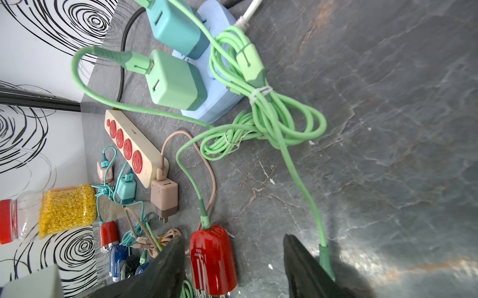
Q1. First claim: the teal plug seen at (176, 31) is nearer the camera than the beige power strip seen at (138, 150). Second claim: the beige power strip seen at (138, 150) is nearer the camera than the teal plug. Which is false, the second claim or the first claim?
1) the first claim
2) the second claim
A1. 2) the second claim

Q2. If the gripper needs to retreat from the teal plug, does it go right or left from the camera's viewpoint?
1) right
2) left
A2. 1) right

Q3. Suppose a leash fixed at the camera lets a toy go as far as the light blue power strip seen at (221, 99) at most. Could the toy get to the beige power strip seen at (138, 150)?
1) yes
2) no
A3. 2) no

Q4. If this photo were mirrored horizontally, would the beige power strip seen at (138, 150) appear to the right or left of the light blue power strip seen at (221, 99)?
1) left
2) right
A4. 2) right

Q5. If the robot clears objects from right to left in the image, which does it pick first, the light blue power strip seen at (221, 99) or the beige power strip seen at (138, 150)?
1) the light blue power strip
2) the beige power strip
A5. 1) the light blue power strip

